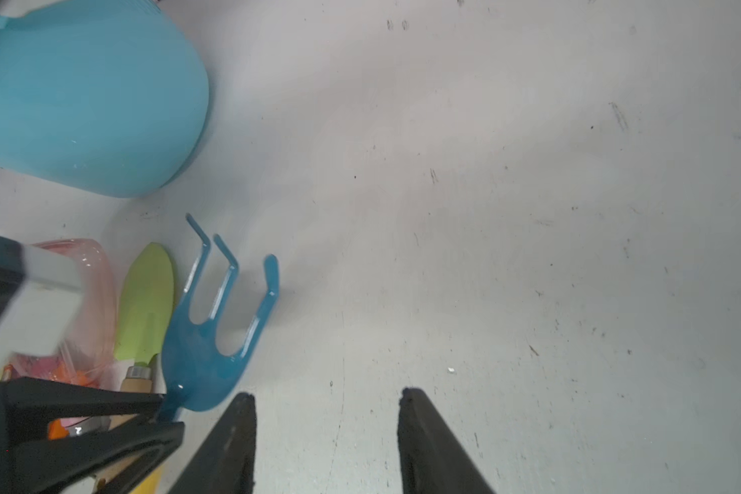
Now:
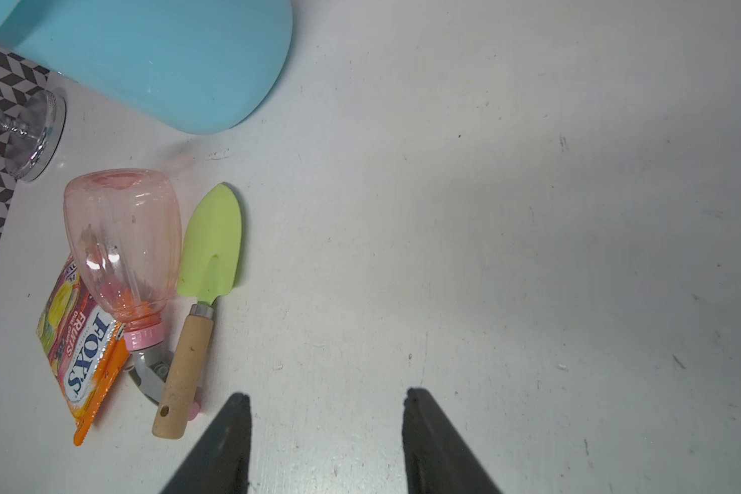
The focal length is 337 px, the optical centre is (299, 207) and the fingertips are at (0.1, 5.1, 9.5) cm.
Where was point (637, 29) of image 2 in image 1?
[476, 78]
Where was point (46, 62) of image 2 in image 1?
out of view
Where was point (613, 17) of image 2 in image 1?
[459, 70]
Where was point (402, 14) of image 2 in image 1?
[301, 74]
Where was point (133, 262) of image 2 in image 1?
[66, 332]
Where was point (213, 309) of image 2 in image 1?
[151, 369]
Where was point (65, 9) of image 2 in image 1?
out of view
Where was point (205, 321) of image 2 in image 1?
[143, 382]
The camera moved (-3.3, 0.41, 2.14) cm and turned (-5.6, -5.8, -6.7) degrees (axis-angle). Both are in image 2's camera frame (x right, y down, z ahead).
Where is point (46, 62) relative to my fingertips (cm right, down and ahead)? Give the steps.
In image 1: out of view, so can't triangulate
Depth by eye ≈ 21.3 cm
Right of the camera ≈ -16.2 cm
Down from the camera ≈ -8.6 cm
Offset = (right, down, depth) − fingertips = (-16.2, -8.6, 21.3) − (0.1, 5.1, 9.5) = (-16.3, -13.7, 11.8) cm
Is that point where the fingertips would close? no
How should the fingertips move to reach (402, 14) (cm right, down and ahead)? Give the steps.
In image 1: (301, 74)
Lens distortion: small
Without the rotation = (301, 74) rotated by (5.6, 5.8, 6.7) degrees = (354, 36)
Disparity in x = 354 − 402 = -48 px
Pixels from centre = 354 − 299 = 55 px
Depth = (focal length × move right − pixels from centre × move ahead) / disparity = (337 × (-3.3) − 55 × 2.14) / (-48) = (-1112.1 − 117.7) / (-48) = -1229.8 / (-48) = 25.6 cm
Right of the camera ≈ 7.7 cm
Down from the camera ≈ -13.7 cm
Offset = (right, down, depth) − fingertips = (7.7, -13.7, 25.6) − (0.1, 5.1, 9.5) = (7.6, -18.8, 16.1) cm
Is that point where the fingertips would close? no
